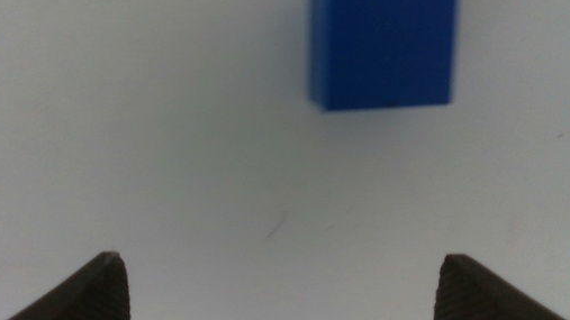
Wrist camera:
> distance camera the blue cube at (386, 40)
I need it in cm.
~20.3 cm
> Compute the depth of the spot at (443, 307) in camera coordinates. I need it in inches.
~4.6 in
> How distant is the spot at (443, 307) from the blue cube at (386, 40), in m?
~0.118 m
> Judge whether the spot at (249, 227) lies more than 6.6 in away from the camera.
yes
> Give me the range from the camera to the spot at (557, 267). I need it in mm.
~280 mm
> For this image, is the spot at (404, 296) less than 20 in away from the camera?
yes
